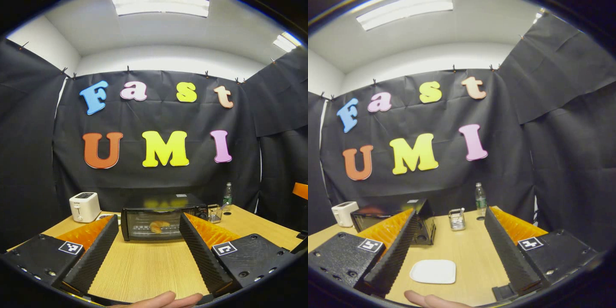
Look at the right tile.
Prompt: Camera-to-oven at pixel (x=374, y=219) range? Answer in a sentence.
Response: The camera sees the oven at pixel (x=374, y=219) at a depth of 42.2 centimeters.

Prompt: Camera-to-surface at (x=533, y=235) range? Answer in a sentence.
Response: The camera sees the surface at (x=533, y=235) at a depth of 8.2 centimeters.

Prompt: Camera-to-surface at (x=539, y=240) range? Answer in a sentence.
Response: The camera sees the surface at (x=539, y=240) at a depth of 6.6 centimeters.

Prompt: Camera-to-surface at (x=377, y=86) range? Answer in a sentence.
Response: The camera sees the surface at (x=377, y=86) at a depth of 105.1 centimeters.

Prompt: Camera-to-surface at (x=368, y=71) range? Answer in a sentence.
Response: The camera sees the surface at (x=368, y=71) at a depth of 127.0 centimeters.

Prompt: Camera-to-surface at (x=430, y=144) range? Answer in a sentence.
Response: The camera sees the surface at (x=430, y=144) at a depth of 103.9 centimeters.

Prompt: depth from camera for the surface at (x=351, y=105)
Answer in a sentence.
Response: The surface at (x=351, y=105) lies at roughly 96.0 centimeters from the camera.

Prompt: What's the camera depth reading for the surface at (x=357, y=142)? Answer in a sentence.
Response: From where the picture was taken, the surface at (x=357, y=142) is about 91.9 centimeters away.

